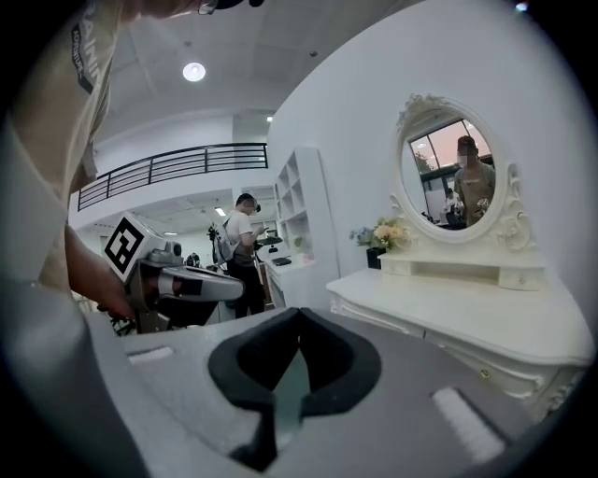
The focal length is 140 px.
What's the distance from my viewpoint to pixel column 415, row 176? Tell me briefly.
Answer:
It's roughly 58.8 cm from the lens.
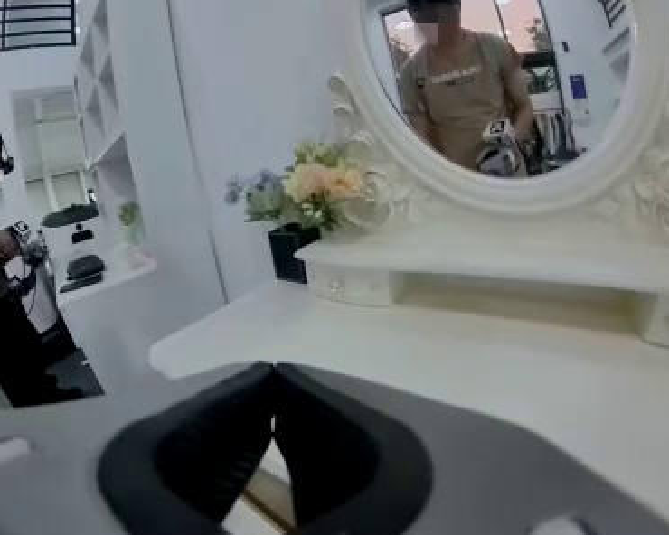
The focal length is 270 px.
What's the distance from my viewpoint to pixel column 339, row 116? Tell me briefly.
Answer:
It's roughly 49.9 cm from the lens.
